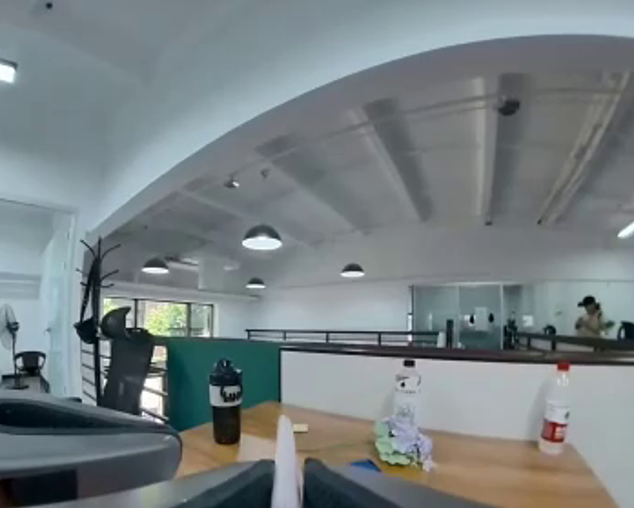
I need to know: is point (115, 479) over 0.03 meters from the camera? yep
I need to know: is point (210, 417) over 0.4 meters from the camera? yep
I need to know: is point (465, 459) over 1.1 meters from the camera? nope
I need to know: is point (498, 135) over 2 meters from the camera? yep
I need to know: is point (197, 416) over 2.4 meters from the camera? nope
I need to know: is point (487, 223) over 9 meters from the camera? nope
